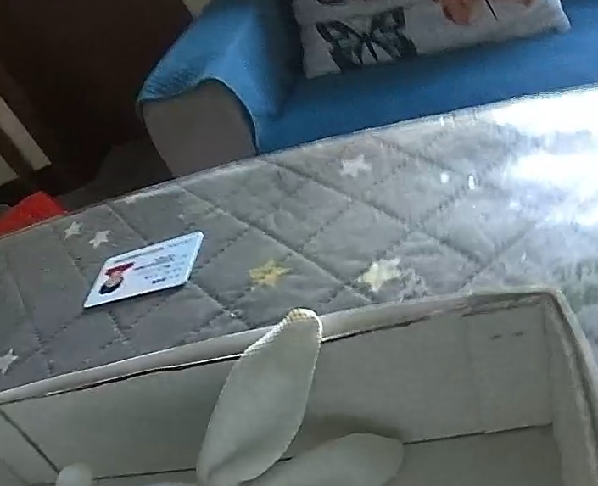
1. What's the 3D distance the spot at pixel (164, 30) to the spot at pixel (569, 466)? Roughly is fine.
212cm
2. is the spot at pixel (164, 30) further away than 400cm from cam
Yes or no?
no
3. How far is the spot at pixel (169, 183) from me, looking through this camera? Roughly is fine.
52cm
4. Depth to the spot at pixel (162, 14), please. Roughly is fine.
203cm
